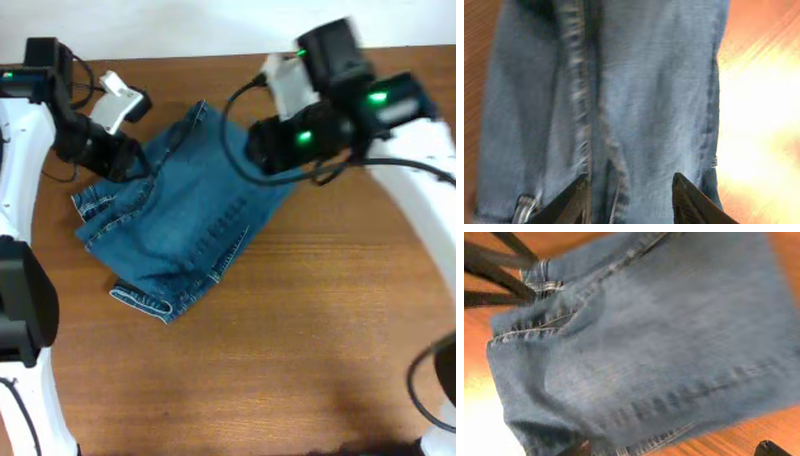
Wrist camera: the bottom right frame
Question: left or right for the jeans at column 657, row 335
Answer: left

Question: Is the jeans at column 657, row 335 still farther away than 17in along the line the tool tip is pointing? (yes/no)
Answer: No

